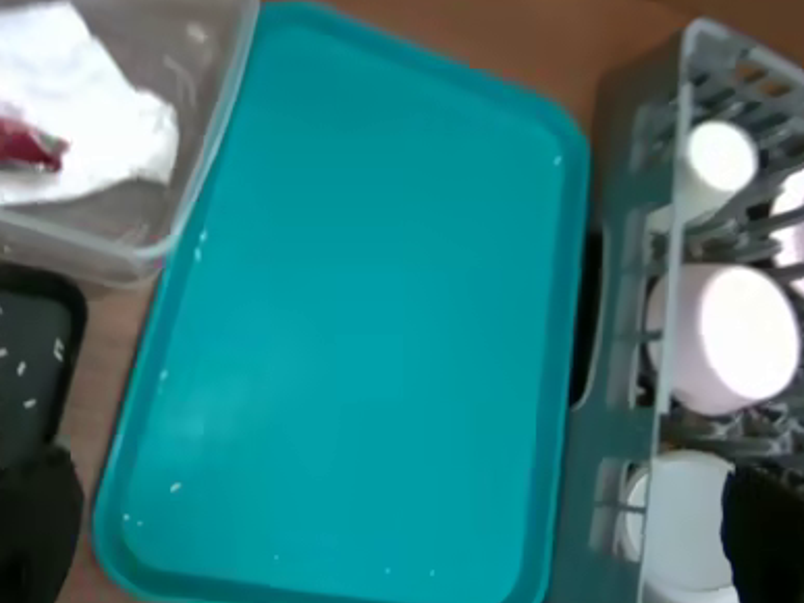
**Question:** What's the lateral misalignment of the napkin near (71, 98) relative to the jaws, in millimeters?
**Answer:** left by 205mm

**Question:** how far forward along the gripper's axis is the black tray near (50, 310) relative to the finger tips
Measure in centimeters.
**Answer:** 27.3cm

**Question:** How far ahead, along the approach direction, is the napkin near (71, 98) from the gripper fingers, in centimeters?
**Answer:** 33.7cm

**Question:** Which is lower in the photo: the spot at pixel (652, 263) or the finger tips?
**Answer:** the finger tips

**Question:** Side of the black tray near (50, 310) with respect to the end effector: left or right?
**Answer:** left

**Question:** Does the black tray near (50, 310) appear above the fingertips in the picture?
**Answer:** yes

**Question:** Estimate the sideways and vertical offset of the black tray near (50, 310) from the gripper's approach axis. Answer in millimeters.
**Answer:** left by 213mm, then down by 141mm

